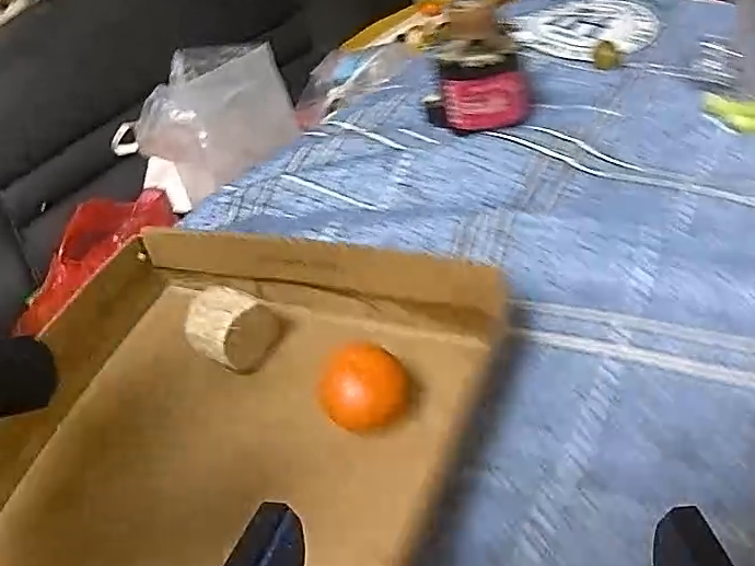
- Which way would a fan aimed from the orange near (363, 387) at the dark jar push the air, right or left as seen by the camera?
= right
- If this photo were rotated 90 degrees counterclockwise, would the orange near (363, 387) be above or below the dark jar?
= below
